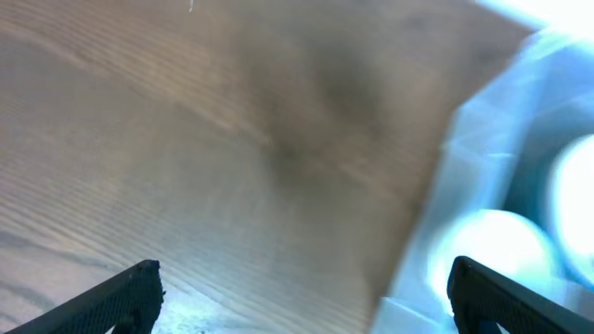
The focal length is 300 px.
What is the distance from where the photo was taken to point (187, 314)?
30.8 centimetres

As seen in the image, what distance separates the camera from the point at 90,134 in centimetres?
33.2

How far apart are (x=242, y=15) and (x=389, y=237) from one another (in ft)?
1.102

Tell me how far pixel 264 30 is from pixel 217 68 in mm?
81

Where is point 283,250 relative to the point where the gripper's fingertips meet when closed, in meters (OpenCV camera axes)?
(-0.017, 0.059, 0.240)

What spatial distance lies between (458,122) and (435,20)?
0.156m

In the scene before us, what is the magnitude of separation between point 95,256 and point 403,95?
1.333 ft

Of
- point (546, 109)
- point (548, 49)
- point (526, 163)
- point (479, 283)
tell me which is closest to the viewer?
point (479, 283)

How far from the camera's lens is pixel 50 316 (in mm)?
61

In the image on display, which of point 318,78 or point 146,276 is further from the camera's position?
point 318,78

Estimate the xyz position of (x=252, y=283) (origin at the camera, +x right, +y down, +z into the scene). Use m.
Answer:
(-0.050, 0.125, 0.324)

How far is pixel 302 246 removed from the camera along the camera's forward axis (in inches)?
13.36

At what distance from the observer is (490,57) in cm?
43.4

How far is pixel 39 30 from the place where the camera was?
0.348 meters

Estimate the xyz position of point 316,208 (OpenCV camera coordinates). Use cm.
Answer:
(1.9, 4.7, 35.1)

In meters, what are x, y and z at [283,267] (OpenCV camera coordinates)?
(-0.017, 0.110, 0.332)

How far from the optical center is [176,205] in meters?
0.329

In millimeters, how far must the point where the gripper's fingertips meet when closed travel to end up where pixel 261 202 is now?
252

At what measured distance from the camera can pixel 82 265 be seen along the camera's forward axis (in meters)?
0.303

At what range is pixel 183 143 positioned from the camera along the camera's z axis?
34.5 cm

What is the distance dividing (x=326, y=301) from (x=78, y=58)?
39.8 centimetres

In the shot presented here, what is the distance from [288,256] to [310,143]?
0.135 m

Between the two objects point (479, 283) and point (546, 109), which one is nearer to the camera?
point (479, 283)

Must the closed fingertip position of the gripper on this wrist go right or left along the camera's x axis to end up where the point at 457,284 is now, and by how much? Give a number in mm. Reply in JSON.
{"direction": "right", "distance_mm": 49}

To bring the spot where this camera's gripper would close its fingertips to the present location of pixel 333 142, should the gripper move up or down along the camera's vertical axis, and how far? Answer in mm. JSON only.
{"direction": "up", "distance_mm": 65}

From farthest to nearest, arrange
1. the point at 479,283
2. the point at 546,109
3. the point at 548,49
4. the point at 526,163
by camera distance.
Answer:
1. the point at 526,163
2. the point at 546,109
3. the point at 548,49
4. the point at 479,283
